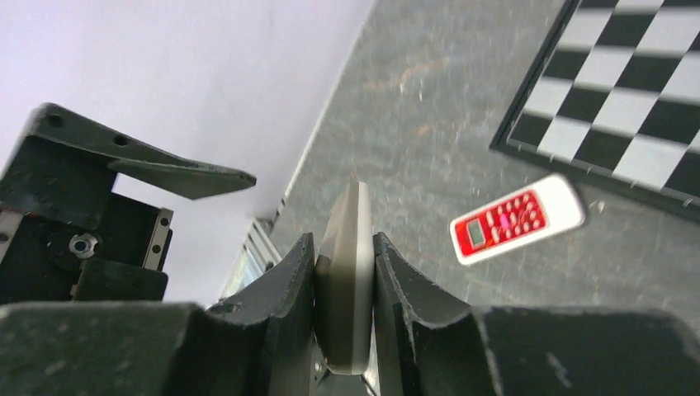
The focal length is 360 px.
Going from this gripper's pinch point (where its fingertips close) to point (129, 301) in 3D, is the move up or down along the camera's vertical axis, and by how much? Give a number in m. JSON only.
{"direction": "down", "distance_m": 0.048}

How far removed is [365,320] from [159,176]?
0.172m

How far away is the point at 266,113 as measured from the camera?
2.442ft

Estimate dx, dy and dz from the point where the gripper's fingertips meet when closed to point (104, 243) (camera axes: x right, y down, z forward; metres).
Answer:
(-0.157, 0.012, 0.081)

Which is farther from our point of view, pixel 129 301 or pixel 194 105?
pixel 194 105

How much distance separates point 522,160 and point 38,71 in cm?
68.6

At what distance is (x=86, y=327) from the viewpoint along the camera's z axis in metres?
0.033

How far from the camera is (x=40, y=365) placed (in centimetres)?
3.1

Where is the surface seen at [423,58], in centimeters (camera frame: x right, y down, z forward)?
(11.4, -21.2, 53.7)

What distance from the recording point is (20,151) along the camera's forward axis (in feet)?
0.636

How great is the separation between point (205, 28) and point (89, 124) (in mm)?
495

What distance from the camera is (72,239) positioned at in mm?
214

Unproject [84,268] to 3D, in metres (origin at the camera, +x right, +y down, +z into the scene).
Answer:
(-0.156, 0.041, 0.209)

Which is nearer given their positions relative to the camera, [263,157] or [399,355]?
[399,355]

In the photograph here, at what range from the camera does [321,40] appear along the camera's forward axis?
736 millimetres

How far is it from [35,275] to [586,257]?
1.349 ft

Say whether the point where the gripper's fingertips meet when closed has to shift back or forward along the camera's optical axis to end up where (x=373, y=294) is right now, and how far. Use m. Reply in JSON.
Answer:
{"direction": "back", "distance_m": 0.031}

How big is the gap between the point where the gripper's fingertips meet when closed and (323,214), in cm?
49.4

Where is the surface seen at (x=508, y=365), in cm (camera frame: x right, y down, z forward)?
(1.4, 1.5, 3.1)

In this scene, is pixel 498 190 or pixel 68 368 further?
pixel 498 190

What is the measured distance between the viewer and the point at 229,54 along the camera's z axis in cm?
65.9

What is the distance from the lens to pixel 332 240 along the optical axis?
0.129 metres

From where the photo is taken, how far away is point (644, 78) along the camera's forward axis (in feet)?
0.987

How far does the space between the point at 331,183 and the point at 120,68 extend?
1.306ft

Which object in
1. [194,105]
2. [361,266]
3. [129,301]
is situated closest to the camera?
[361,266]

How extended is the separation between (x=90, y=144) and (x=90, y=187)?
2.8 cm

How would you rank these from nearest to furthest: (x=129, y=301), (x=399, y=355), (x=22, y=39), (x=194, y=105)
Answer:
(x=399, y=355) → (x=129, y=301) → (x=22, y=39) → (x=194, y=105)
